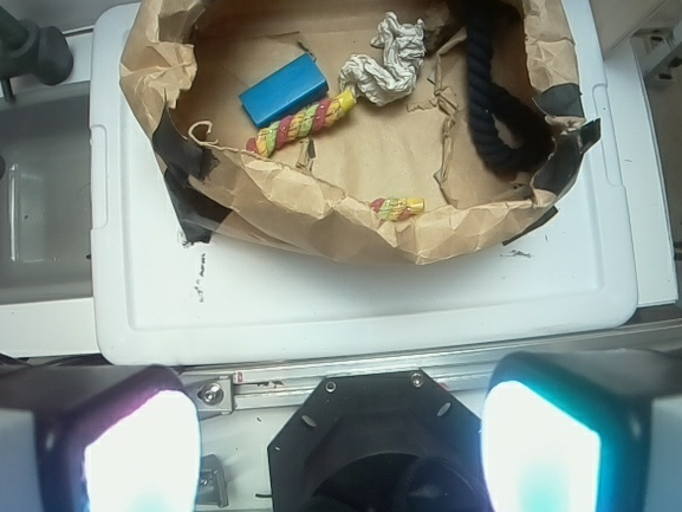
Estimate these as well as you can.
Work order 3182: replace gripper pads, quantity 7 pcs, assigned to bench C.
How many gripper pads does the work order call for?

7 pcs

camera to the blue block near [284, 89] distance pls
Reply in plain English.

About 27.9 centimeters.

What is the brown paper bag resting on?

The brown paper bag is resting on a white plastic lid or bin.

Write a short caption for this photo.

Assorted small items in an open paper bag

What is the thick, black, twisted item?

It is a piece of thick black rope.

